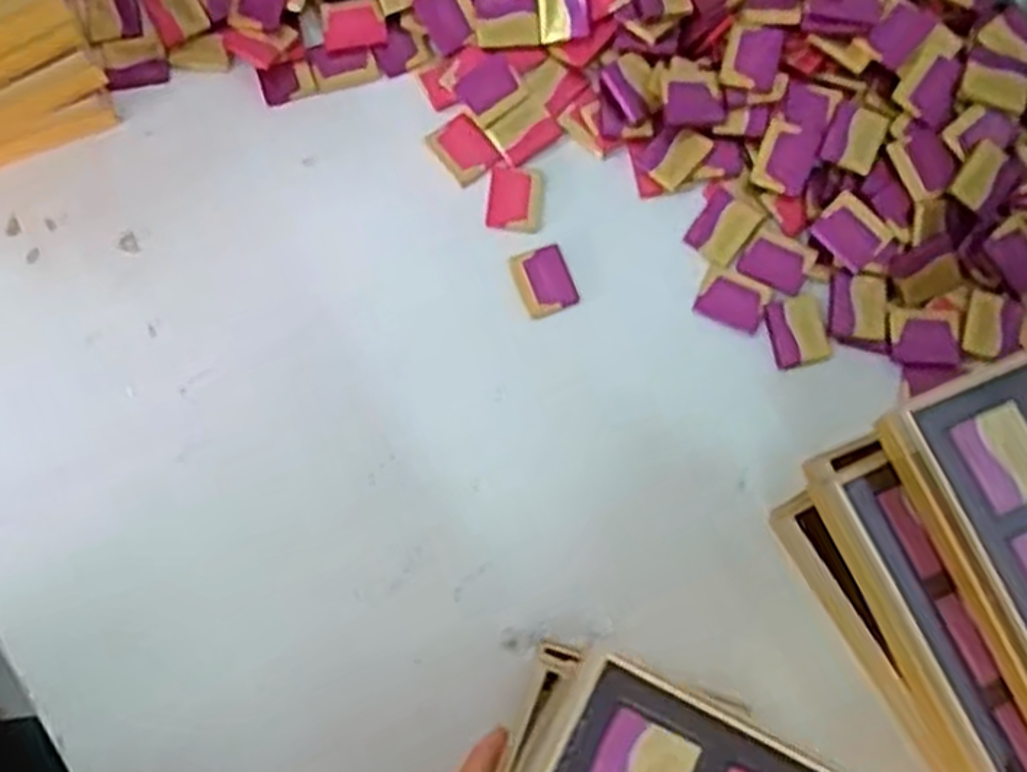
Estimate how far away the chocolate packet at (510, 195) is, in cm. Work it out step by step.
Edges: (514, 167), (514, 231)
True size ~ 3.9 cm
Size in pixels = 231 - 167 = 64 px
Focal length ~ 1000 px
Distance from the camera = focal length * true size / size in pixels = 1000 * 3.9 / 64 = 60.9 cm
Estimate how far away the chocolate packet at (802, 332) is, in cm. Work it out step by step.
Edges: (784, 297), (803, 366)
True size ~ 4.2 cm
Size in pixels = sqrt((803 - 784)**2 + (366 - 297)**2) = 72 px
Distance from the camera = focal length * true size / size in pixels = 1000 * 4.2 / 72 = 58.3 cm
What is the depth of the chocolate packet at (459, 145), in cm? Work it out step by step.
Edges: (442, 124), (484, 175)
True size ~ 4.1 cm
Size in pixels = sqrt((484 - 442)**2 + (175 - 124)**2) = 66 px
Distance from the camera = focal length * true size / size in pixels = 1000 * 4.1 / 66 = 62.1 cm
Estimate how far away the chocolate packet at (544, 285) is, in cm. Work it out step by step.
Edges: (530, 250), (555, 313)
True size ~ 4.0 cm
Size in pixels = sqrt((555 - 530)**2 + (313 - 250)**2) = 68 px
Distance from the camera = focal length * true size / size in pixels = 1000 * 4.0 / 68 = 58.8 cm
